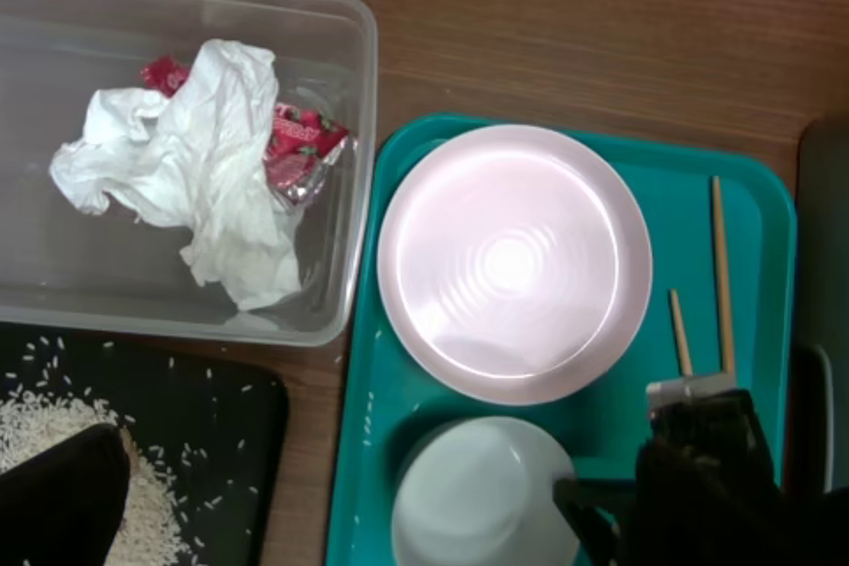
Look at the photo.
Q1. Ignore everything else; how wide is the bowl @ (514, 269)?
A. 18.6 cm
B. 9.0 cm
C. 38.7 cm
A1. A.

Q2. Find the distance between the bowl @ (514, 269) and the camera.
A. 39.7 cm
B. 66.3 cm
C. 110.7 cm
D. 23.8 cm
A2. A.

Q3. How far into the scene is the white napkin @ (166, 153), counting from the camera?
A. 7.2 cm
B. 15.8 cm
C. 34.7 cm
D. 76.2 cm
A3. C.

